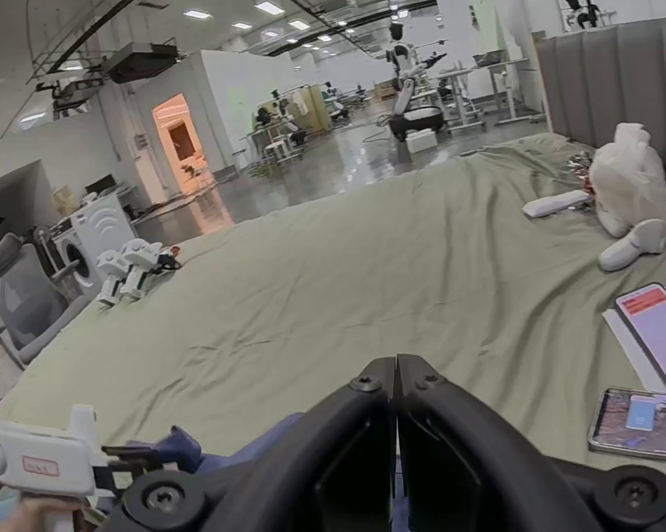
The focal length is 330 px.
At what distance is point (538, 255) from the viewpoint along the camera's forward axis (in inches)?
19.07

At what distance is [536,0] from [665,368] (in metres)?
3.268

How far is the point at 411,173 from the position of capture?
43.99 inches

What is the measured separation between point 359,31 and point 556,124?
752.8 centimetres

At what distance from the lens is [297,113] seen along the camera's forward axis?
719.6cm

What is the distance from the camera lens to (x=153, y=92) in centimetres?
688.1

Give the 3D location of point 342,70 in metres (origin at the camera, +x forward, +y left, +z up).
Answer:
(6.966, -0.054, 4.581)

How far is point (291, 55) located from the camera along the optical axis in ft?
23.008

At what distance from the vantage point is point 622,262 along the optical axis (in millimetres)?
366

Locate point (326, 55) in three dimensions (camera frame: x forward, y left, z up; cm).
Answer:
(687.8, 35.5, 493.5)

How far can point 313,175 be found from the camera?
430.5 centimetres

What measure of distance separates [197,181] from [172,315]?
25.856 feet

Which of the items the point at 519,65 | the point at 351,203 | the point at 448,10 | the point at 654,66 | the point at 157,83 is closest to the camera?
the point at 654,66

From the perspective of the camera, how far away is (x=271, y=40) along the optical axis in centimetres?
684.1

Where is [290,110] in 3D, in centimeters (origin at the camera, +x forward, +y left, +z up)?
(717.5, 110.2, 355.4)

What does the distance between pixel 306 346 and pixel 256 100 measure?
8.162 meters

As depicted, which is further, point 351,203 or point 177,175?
point 177,175

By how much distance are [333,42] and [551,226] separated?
8.043 meters

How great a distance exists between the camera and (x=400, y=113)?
393.8 cm

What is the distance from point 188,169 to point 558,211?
28.048 feet

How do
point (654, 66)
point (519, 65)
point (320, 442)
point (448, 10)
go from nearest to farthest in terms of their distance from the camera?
1. point (320, 442)
2. point (654, 66)
3. point (519, 65)
4. point (448, 10)

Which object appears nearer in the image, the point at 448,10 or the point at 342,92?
the point at 448,10

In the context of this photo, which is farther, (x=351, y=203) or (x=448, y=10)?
(x=448, y=10)
